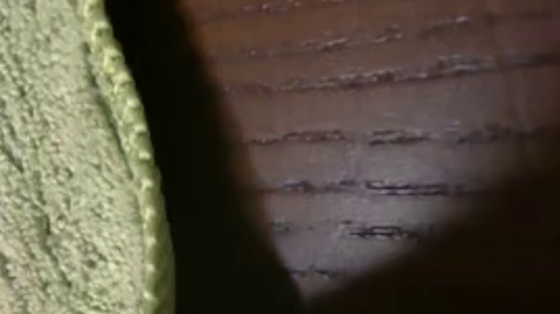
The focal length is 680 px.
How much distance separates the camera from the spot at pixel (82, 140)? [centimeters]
8.6 centimeters
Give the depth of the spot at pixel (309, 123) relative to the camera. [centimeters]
6.7 centimeters
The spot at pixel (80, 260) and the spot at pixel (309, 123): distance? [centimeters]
4.5 centimeters
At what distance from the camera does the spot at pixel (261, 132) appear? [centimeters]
7.0 centimeters
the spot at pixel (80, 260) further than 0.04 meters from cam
Yes
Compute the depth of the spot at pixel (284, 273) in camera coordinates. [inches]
3.0 inches
